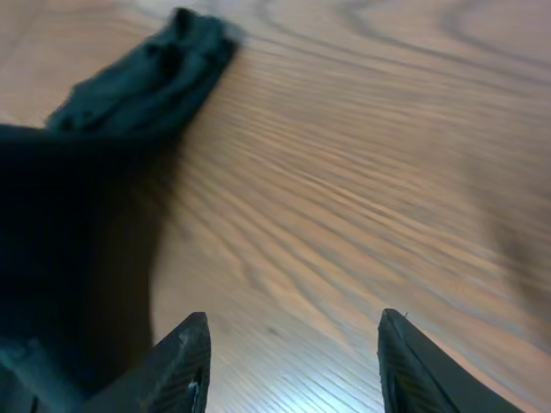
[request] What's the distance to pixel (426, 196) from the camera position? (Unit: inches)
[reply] 9.2 in
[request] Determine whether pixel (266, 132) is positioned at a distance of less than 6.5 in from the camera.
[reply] no
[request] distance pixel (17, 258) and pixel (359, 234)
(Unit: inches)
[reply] 10.4 in
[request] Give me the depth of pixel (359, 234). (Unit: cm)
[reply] 24.6 cm
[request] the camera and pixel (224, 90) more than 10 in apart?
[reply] yes
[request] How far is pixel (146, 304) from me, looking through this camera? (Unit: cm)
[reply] 32.0 cm
